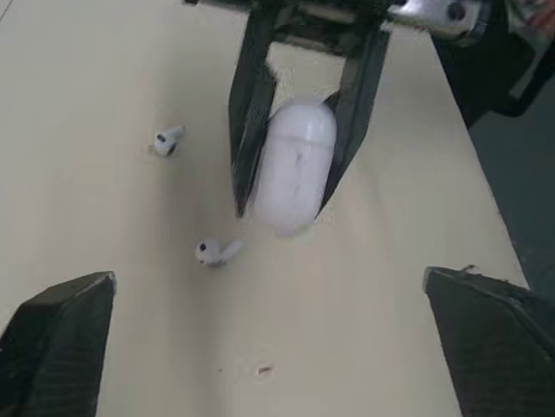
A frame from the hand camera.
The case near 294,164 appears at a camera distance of 14.8 cm.
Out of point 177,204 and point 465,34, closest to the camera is point 465,34.
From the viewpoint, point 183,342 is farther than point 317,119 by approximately 7.6 cm.
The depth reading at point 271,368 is 22.8 cm.
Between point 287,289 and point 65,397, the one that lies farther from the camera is point 287,289.
